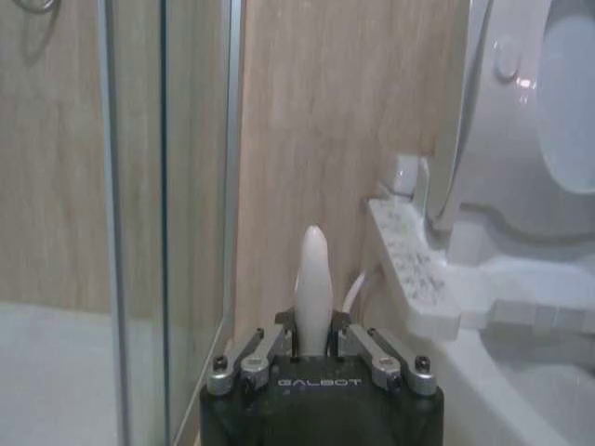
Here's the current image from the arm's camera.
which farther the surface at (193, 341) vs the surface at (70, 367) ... the surface at (70, 367)
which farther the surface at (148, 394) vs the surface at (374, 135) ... the surface at (374, 135)
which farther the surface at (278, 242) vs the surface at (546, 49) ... the surface at (278, 242)
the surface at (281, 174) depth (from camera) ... 32.4 in
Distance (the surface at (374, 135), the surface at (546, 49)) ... 14.7 in
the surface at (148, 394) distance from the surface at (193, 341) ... 6.4 in
